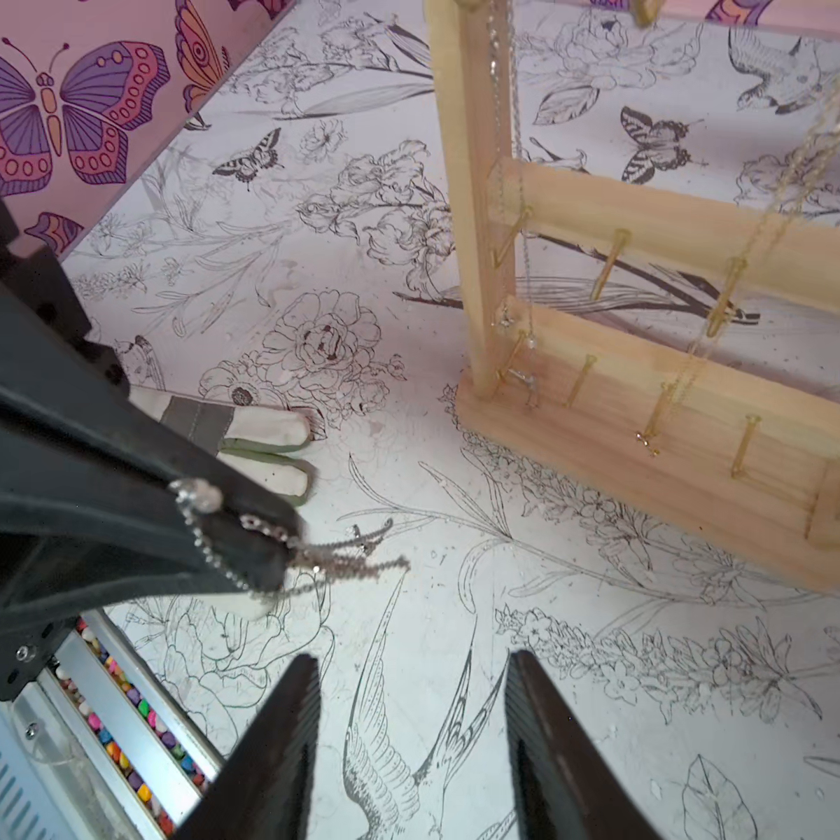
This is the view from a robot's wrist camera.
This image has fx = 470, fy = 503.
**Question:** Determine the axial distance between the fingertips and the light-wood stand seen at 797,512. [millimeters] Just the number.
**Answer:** 160

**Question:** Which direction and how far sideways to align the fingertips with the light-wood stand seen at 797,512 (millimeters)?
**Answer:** 223 right

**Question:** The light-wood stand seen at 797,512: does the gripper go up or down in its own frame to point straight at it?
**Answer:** down

